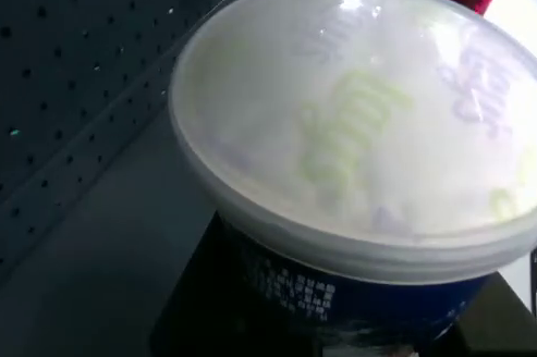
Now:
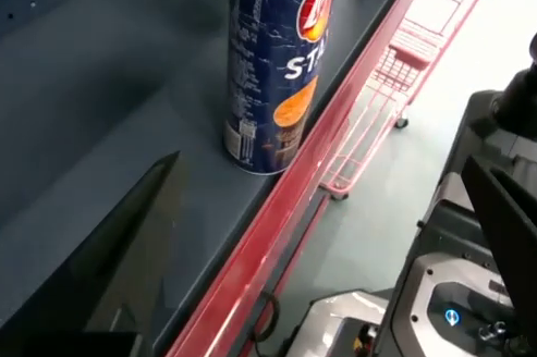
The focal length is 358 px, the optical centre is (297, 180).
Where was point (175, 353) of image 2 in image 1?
out of view
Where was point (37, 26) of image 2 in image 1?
[9, 291]
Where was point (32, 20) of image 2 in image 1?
[0, 282]
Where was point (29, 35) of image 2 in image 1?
out of view
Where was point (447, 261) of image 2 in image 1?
out of view
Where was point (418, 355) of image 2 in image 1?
out of view
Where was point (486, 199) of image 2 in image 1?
on the gripper
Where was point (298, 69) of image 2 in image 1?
out of view
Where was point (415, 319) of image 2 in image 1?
out of view
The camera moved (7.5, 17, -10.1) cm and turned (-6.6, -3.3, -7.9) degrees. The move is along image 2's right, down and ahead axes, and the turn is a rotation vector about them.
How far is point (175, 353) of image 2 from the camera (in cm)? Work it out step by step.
Match in image 1: out of view, so can't triangulate
Estimated depth ≈ 22.8 cm
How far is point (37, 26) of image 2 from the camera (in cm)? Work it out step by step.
Match in image 1: (9, 291)
Lens distortion: small
With the camera's turn undone = (9, 291) rotated by (6.6, 3.3, 7.9) degrees = (38, 207)
Disparity in y = 207 - 26 = 181 px
Pixels from centre = 207 - 180 = 27 px
Depth = (focal length * move down - pixels from centre * move ahead) / disparity = (358 * 17 - 27 * (-10.1)) / 181 = (6086 - (-272.7)) / 181 = 6358.7 / 181 = 35.1 cm
